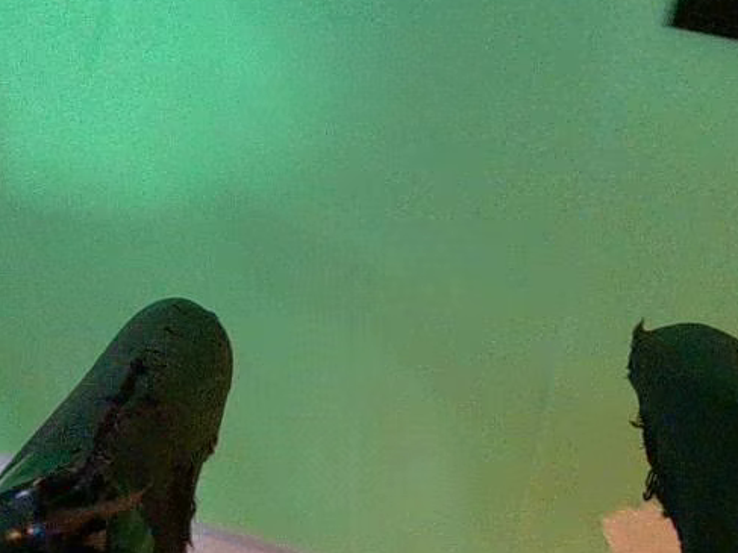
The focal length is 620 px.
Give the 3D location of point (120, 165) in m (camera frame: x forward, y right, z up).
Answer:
(0.234, -0.094, 0.042)

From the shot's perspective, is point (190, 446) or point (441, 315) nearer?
point (190, 446)

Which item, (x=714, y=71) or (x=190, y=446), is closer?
(x=190, y=446)

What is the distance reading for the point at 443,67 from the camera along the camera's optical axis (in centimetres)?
17.7

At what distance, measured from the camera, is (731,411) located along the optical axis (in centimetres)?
7.2

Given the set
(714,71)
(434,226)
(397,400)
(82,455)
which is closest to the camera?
(82,455)

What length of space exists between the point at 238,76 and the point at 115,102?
53mm

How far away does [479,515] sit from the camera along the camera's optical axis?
26.4 cm

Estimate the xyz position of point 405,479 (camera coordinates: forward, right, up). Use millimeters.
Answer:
(268, 16, -89)

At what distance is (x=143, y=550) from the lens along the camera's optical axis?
0.065 metres

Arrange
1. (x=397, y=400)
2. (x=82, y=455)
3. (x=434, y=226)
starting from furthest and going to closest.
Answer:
(x=397, y=400), (x=434, y=226), (x=82, y=455)

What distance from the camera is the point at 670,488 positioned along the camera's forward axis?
8.3cm

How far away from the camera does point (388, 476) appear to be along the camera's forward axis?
10.66 inches

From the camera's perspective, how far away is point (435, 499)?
268 mm

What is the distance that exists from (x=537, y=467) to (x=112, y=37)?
22.0cm

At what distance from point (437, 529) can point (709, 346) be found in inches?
8.69

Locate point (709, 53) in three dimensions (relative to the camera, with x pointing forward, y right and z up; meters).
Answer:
(0.154, 0.086, 0.056)

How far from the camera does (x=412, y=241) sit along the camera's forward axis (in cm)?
20.8

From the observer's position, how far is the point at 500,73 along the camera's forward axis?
0.172 metres

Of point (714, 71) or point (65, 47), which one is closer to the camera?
point (714, 71)

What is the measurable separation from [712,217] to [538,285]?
54mm

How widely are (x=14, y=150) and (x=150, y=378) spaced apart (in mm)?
218
